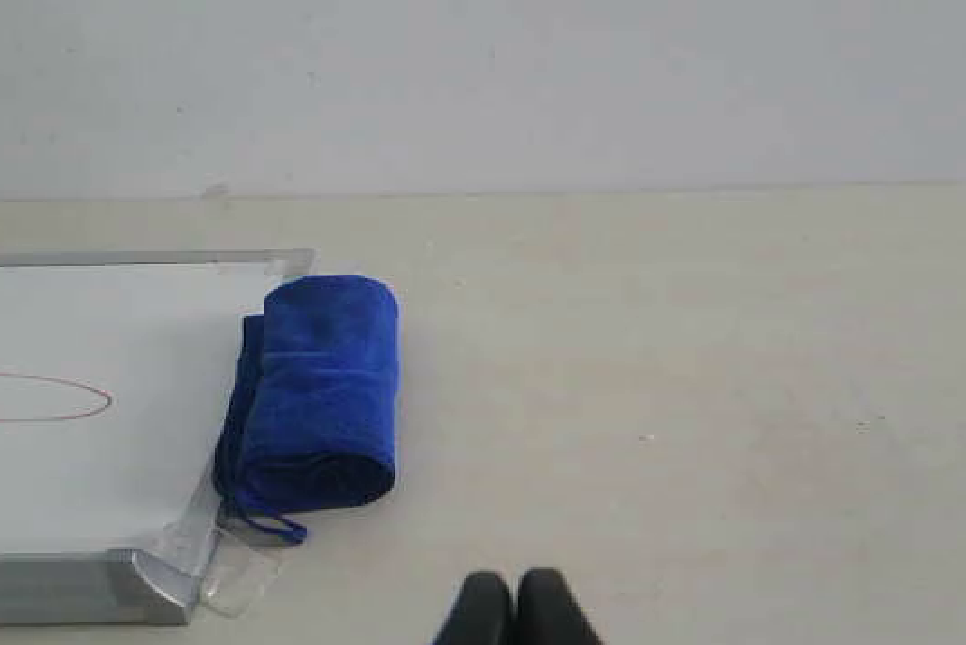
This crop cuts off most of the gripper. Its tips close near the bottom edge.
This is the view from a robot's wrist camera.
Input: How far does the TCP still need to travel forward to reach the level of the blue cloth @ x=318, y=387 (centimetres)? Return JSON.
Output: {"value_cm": 27.7}
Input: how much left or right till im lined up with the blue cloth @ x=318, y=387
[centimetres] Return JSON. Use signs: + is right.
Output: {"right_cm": -8.8}
